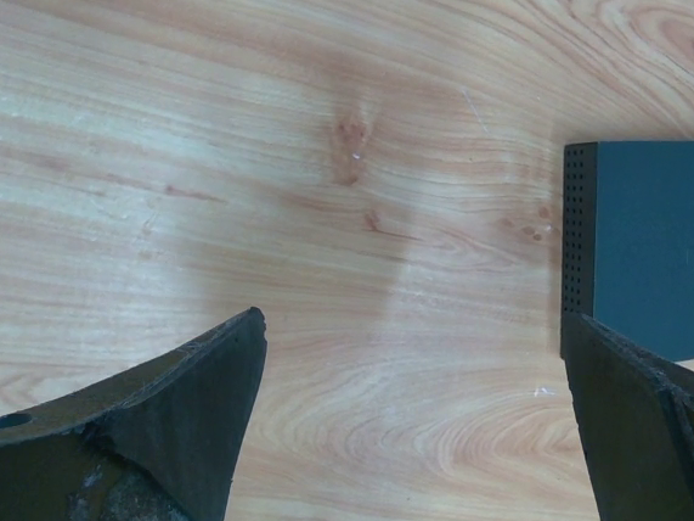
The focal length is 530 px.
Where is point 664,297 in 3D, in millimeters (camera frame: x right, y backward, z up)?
(139, -213, -16)

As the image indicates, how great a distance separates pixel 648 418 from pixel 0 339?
20.8cm

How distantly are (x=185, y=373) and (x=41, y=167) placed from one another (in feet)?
0.425

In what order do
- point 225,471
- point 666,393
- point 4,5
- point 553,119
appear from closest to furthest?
1. point 666,393
2. point 225,471
3. point 4,5
4. point 553,119

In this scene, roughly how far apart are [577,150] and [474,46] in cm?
6.1

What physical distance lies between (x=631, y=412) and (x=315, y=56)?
0.165 meters

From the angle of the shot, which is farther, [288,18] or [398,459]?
[398,459]

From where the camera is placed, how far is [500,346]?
23.2cm

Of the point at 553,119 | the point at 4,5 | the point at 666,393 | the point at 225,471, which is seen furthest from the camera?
the point at 553,119

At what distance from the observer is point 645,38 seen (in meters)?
0.222

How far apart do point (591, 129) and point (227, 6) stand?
158mm

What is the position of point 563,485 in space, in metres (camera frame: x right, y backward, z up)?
(0.108, -0.249, -0.112)

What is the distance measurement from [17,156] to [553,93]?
205 mm

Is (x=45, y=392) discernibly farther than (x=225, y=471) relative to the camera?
Yes

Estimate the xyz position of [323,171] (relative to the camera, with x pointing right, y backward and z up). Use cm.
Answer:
(-0.8, -20.9, 3.5)

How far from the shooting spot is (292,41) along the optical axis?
0.658ft

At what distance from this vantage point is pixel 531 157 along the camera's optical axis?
222 millimetres

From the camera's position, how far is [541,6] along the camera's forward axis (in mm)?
212

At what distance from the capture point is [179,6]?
0.193m

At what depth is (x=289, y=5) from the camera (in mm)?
198

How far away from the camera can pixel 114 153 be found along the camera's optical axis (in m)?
0.197

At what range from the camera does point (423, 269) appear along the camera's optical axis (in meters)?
0.221

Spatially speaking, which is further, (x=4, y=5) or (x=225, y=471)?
(x=4, y=5)
